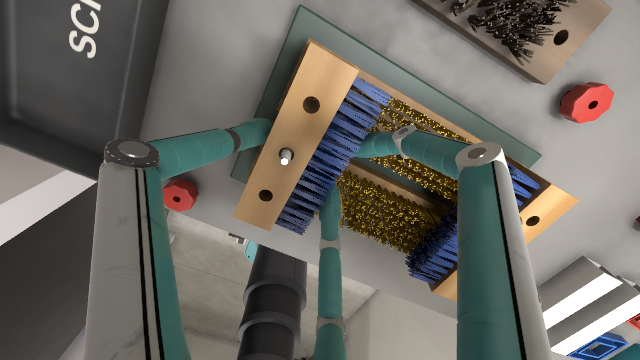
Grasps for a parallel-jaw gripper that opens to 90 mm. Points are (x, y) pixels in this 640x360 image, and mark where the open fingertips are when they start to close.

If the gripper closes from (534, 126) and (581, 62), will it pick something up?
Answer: No

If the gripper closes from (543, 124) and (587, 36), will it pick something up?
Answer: No

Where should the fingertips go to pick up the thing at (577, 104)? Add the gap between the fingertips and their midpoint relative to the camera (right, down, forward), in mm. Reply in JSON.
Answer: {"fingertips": [[554, 131], [598, 66]], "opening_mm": 53, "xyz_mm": [208, -64, 210]}

